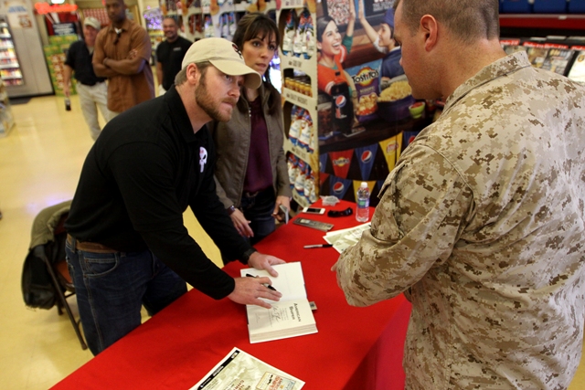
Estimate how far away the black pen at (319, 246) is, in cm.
191.9
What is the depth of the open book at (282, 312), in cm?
144.2
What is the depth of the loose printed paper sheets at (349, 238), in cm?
200.2
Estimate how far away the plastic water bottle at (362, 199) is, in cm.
217.2
